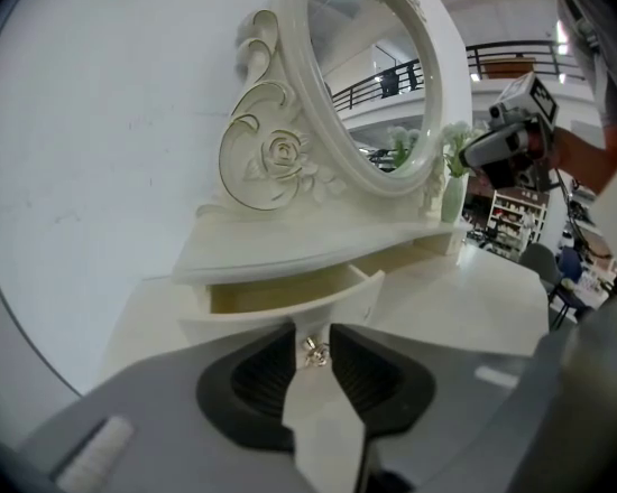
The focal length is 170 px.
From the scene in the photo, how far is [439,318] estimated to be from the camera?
0.20 metres

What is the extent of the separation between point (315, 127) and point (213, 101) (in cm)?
14.8

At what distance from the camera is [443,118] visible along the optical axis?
36.6 centimetres

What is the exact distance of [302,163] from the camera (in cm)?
23.8

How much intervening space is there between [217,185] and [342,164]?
20.1 centimetres

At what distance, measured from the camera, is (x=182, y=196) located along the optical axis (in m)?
0.20

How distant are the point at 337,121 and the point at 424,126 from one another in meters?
0.39

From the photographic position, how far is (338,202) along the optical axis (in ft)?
0.99

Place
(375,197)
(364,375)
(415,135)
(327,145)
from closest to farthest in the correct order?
1. (364,375)
2. (327,145)
3. (375,197)
4. (415,135)

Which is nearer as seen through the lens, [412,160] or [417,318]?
[417,318]

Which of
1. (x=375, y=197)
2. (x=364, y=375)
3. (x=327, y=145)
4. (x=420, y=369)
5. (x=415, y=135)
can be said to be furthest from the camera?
(x=415, y=135)

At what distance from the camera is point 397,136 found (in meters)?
0.46

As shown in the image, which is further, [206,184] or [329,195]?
[329,195]

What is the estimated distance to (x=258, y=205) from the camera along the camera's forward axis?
22.8 centimetres

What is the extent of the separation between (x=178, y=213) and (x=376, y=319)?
311 millimetres

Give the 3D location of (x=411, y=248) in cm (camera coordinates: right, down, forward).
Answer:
(29.1, 0.6, 43.9)

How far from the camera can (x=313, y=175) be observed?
10.09 inches

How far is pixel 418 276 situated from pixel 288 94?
0.39 meters

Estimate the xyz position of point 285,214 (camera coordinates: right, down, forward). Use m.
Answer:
(-0.035, -0.049, 0.255)

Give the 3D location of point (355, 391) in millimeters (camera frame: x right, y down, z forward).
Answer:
(26, 83, 77)

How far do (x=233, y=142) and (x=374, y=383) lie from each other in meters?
0.26

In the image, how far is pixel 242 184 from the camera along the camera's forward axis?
0.21 m

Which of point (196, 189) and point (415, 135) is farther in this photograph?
point (415, 135)
